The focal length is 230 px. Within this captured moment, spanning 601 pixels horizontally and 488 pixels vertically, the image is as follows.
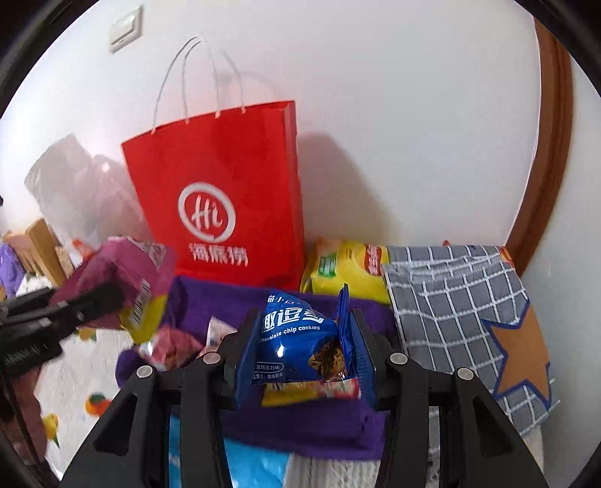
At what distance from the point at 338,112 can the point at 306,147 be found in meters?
0.07

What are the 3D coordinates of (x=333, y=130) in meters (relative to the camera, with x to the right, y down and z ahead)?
(0.042, -0.184, 0.303)

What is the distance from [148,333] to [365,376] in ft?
0.51

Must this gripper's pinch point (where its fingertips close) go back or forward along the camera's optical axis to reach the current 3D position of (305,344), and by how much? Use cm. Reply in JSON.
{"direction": "back", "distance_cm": 3.4}

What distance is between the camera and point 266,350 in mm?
95

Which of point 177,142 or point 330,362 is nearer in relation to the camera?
point 330,362

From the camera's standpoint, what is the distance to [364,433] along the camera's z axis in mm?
180

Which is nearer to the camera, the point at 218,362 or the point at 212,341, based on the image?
the point at 218,362

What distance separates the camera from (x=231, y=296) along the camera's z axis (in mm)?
335

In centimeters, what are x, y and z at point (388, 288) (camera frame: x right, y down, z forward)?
(10.9, 4.3, 28.6)

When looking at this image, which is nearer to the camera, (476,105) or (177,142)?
(177,142)

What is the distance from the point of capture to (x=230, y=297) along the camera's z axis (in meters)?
0.34

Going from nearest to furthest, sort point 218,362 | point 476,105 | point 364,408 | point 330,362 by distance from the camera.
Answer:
point 218,362
point 330,362
point 364,408
point 476,105

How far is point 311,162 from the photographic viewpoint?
1.108 feet

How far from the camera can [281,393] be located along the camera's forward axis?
8.48 inches

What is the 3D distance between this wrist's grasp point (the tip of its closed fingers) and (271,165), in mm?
153

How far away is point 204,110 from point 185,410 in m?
0.38

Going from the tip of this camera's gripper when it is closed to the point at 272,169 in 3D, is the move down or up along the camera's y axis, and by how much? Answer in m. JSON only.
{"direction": "up", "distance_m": 0.121}

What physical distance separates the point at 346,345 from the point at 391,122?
321mm

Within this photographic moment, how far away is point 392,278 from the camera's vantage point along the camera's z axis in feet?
0.96

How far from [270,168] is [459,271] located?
1.037ft

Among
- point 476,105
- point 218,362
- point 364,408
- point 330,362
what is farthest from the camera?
point 476,105

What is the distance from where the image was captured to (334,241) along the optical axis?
386 millimetres

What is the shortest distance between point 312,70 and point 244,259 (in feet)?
0.94

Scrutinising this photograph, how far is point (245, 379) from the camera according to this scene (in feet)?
0.24

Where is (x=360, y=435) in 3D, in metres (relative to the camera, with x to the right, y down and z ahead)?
(0.059, 0.192, 0.186)

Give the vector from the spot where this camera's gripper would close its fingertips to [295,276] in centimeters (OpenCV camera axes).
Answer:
(-1.5, -0.7, 18.9)
